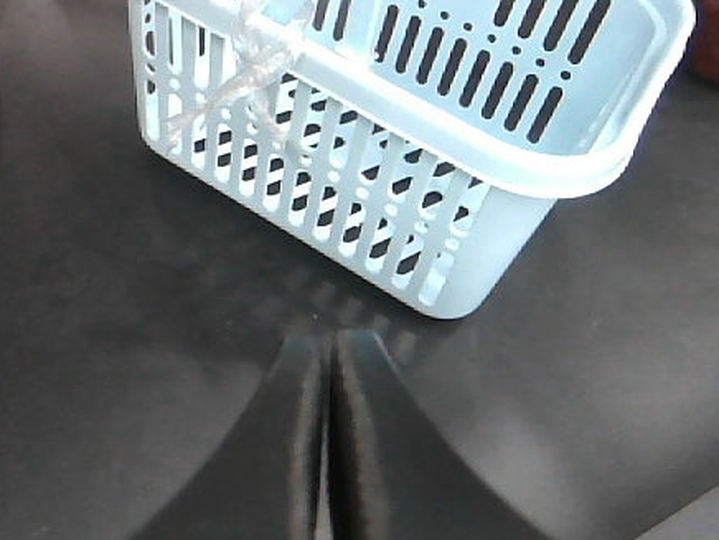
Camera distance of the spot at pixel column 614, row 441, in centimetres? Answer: ~43.7 cm
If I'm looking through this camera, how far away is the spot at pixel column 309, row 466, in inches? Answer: ~3.3 in
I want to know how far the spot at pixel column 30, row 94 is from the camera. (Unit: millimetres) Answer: ~491 mm
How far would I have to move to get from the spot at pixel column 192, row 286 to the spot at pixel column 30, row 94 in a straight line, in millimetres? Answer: ~173 mm
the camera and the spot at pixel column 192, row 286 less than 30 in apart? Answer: Yes
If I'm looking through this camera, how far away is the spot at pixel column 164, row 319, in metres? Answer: ~0.420 m
